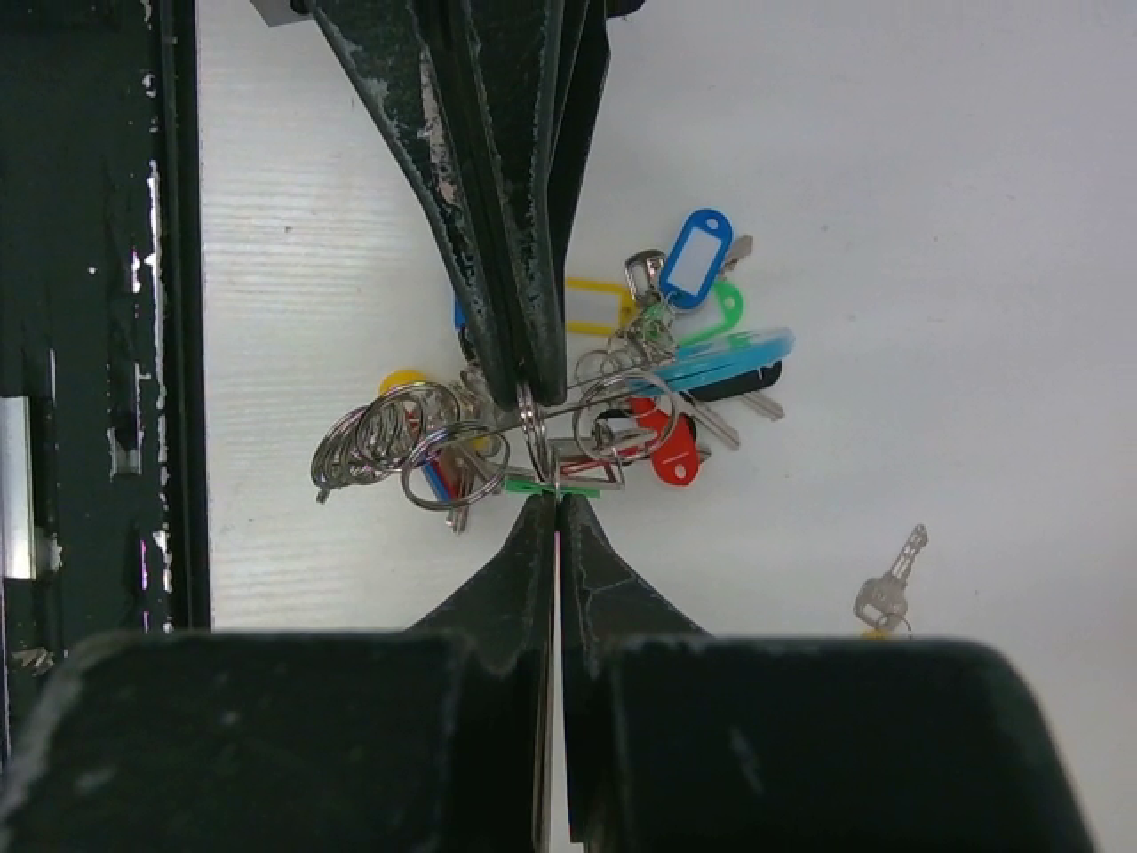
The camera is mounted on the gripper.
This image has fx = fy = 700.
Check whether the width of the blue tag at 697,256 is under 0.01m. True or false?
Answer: False
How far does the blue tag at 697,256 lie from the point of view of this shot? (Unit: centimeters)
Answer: 29.4cm
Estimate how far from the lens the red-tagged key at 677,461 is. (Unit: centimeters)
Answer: 29.6cm
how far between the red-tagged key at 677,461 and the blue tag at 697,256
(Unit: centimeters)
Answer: 8.7cm
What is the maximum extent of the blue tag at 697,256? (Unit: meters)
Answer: 0.044m
